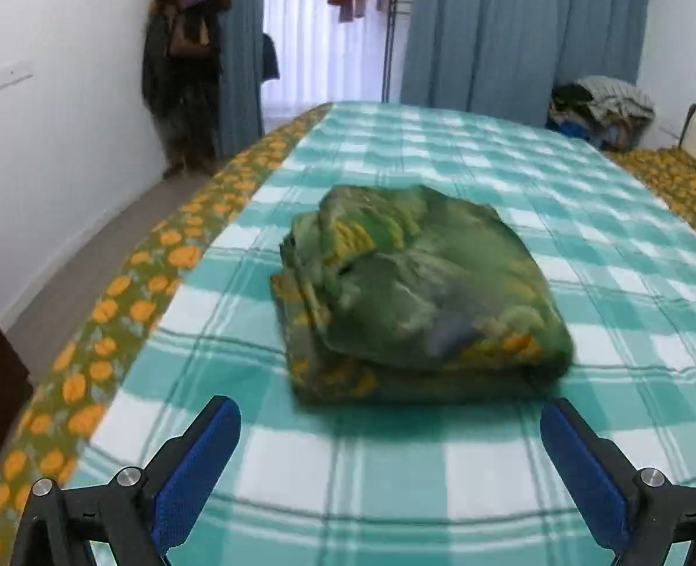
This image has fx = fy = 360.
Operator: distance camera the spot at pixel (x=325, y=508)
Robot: 23.3 cm
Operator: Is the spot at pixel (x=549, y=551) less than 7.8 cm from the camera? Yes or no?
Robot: no
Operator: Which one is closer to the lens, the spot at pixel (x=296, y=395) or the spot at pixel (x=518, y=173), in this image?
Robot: the spot at pixel (x=296, y=395)
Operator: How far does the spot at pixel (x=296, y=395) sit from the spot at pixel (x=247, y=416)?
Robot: 5.0 cm
